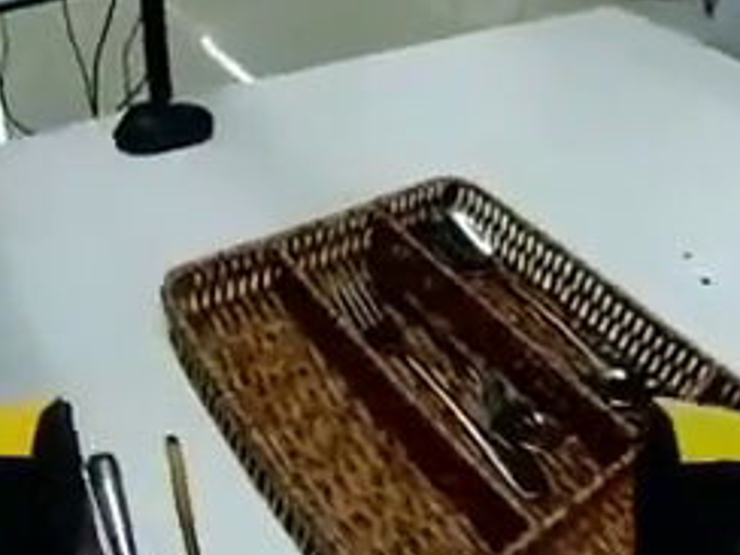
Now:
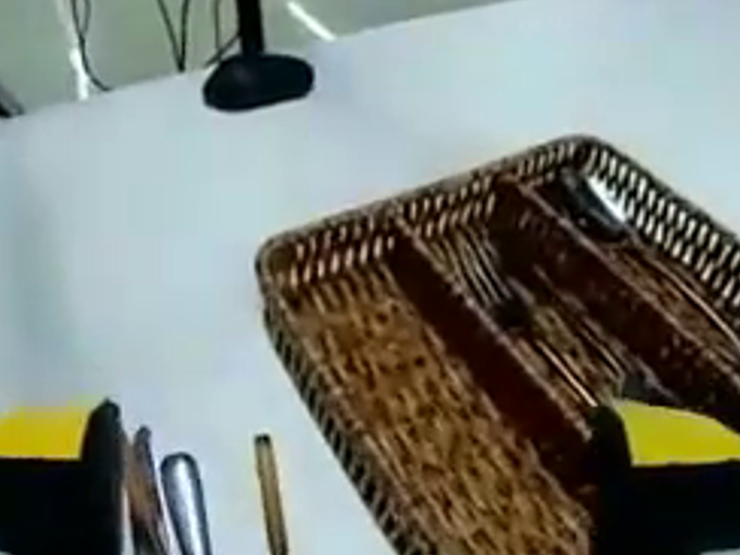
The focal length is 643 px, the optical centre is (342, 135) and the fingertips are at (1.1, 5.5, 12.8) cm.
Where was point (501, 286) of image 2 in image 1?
[376, 310]
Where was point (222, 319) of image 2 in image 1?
[132, 339]
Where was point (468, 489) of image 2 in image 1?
[345, 479]
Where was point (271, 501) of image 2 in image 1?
[180, 490]
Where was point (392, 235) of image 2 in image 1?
[278, 266]
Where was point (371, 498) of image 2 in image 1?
[262, 485]
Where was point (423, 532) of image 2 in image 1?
[306, 513]
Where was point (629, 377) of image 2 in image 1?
[487, 387]
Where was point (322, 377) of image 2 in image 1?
[217, 383]
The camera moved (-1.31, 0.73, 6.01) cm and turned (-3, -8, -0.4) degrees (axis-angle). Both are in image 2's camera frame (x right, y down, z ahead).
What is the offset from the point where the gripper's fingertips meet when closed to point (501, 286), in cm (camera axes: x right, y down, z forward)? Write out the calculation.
In image 1: (376, 310)
Lens distortion: too large to triangulate
Estimated depth ≈ 37.0 cm
Right of the camera ≈ 9.6 cm
Down from the camera ≈ 9.1 cm
From the fingertips = (right, down, depth) - fingertips = (9.6, 9.1, 37.0) - (1.1, 5.5, 12.8) = (8.5, 3.6, 24.2) cm
Between the fingers? no
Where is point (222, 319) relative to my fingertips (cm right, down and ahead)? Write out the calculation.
In image 1: (132, 339)
Lens distortion: too large to triangulate
Estimated depth ≈ 36.0 cm
Right of the camera ≈ -7.0 cm
Down from the camera ≈ 10.8 cm
From the fingertips = (right, down, depth) - fingertips = (-7.0, 10.8, 36.0) - (1.1, 5.5, 12.8) = (-8.1, 5.3, 23.2) cm
Between the fingers? no
